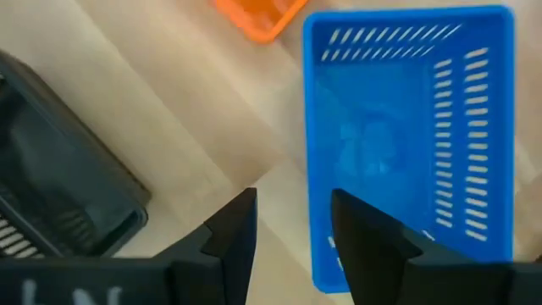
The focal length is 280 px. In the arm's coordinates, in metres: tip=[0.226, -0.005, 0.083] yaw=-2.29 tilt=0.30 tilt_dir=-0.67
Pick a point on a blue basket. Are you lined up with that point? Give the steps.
Blue basket: pixel (409, 68)
Spot straight below the gripper: (286, 170)
Gap right in the picture ≈ 0.089 m
Gap up in the picture ≈ 0.075 m
Picture right, in the arm's axes = (cos(yaw), sin(yaw)) = (cos(-2.29), sin(-2.29)) = (-0.659, -0.752)
Picture up, in the arm's axes = (-sin(yaw), cos(yaw)) = (0.752, -0.659)
Move = gap right × picture right + gap up × picture up = 0.089 × (-0.659, -0.752) + 0.075 × (0.752, -0.659) = (-0.002, -0.116) m
Goal = tip + move = (0.226, -0.005) + (-0.002, -0.116) = (0.224, -0.121) m
Distance to move = √((-0.002)² + (-0.116)²) = 0.116 m
Lined up (within 0.02 m)? 0.116 ≥ 0.02, so no
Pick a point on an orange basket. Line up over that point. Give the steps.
Orange basket: pixel (262, 16)
Spot straight below the gripper: (286, 170)
Gap right in the picture ≈ -0.018 m
Gap up in the picture ≈ 0.110 m
Picture right, in the arm's axes = (cos(yaw), sin(yaw)) = (cos(-2.29), sin(-2.29)) = (-0.659, -0.752)
Picture up, in the arm's axes = (-sin(yaw), cos(yaw)) = (0.752, -0.659)
Move = gap right × picture right + gap up × picture up = -0.018 × (-0.659, -0.752) + 0.110 × (0.752, -0.659) = (0.095, -0.059) m
Goal = tip + move = (0.226, -0.005) + (0.095, -0.059) = (0.321, -0.064) m
Distance to move = √(0.095² + (-0.059)²) = 0.112 m
Lined up already (within 0.02 m)? 0.112 ≥ 0.02, so no
